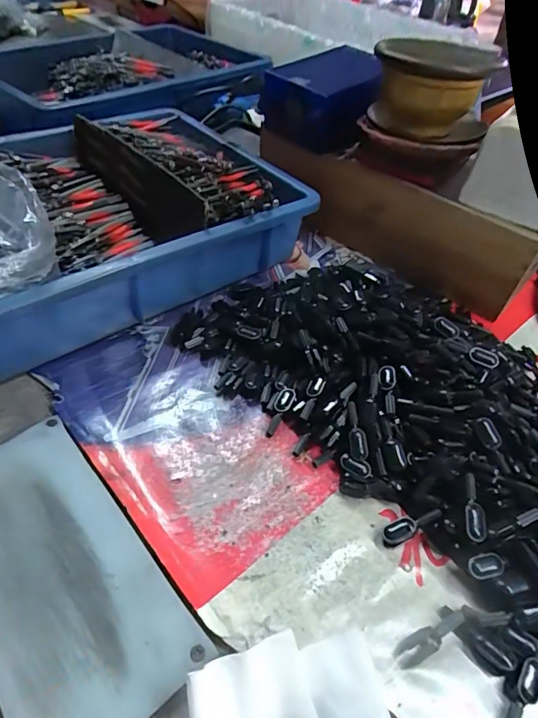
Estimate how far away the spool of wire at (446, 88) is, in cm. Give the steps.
Opposite edges: (376, 57), (501, 57)
Actual size ≈ 12.3 cm
Size in pixels = 501 - 376 = 125 px
Focal length ≈ 450 px
Depth = focal length × actual size / size in pixels = 450 × 12.3 / 125 = 44.3 cm
